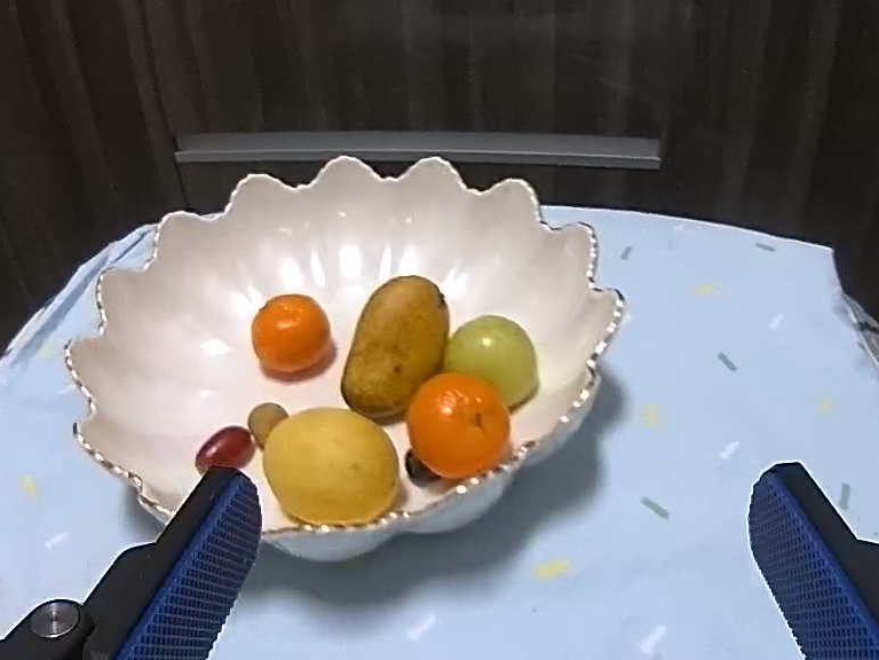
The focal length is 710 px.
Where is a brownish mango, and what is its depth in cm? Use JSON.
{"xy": [394, 345], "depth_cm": 34.7}
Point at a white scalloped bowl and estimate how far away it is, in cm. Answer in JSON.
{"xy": [174, 314], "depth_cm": 38.8}
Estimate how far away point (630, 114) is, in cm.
73.0
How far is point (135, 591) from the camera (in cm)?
7.4
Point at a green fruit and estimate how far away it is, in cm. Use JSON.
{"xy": [491, 356], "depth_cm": 34.2}
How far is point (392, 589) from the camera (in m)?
0.284
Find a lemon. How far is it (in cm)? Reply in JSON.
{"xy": [331, 465], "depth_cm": 27.6}
